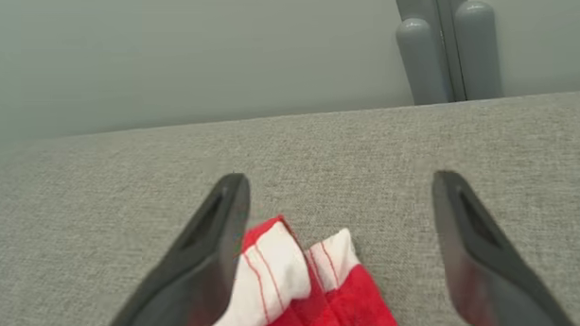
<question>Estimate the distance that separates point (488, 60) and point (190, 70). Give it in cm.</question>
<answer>36.6 centimetres</answer>
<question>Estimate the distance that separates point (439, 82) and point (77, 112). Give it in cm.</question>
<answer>54.3 centimetres</answer>
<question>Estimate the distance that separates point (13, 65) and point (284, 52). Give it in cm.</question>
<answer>40.7 centimetres</answer>
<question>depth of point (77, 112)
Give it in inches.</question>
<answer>29.0 inches</answer>
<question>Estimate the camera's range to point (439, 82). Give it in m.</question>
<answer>0.515 metres</answer>
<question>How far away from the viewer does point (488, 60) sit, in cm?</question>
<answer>48.9 centimetres</answer>
